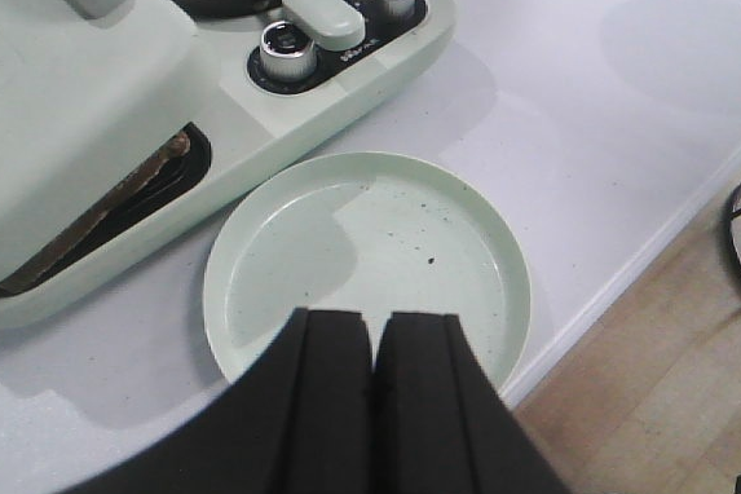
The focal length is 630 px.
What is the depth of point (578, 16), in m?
0.515
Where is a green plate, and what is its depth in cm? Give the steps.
Position in the image: (374, 234)
Endpoints: (208, 264), (526, 273)
Size in pixels = sqrt((526 - 208)**2 + (273 - 264)**2) = 318 px
Physical size ~ 18.2 cm
Depth = focal length * physical size / size in pixels = 630 * 18.2 / 318 = 36.1 cm
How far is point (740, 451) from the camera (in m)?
1.093
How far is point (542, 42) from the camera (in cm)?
49.8
